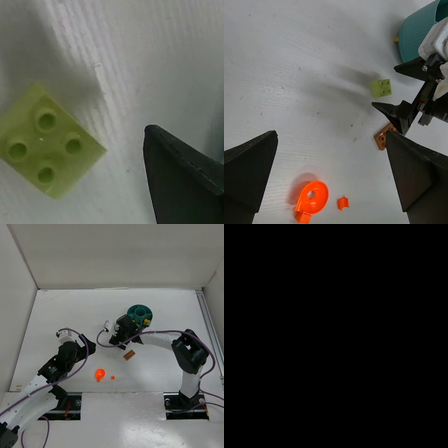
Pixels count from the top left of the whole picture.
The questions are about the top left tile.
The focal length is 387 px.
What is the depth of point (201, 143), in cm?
19.7
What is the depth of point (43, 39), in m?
0.16
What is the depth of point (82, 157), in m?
0.16
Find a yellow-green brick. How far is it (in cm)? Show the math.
Location: (46, 152)
Edge pixels: (8, 110), (79, 179)
Size in pixels = sqrt((79 - 8)^2 + (179 - 110)^2) = 99 px
Physical size: about 4.3 cm
Depth = focal length * physical size / size in pixels = 387 * 4.3 / 99 = 16.8 cm
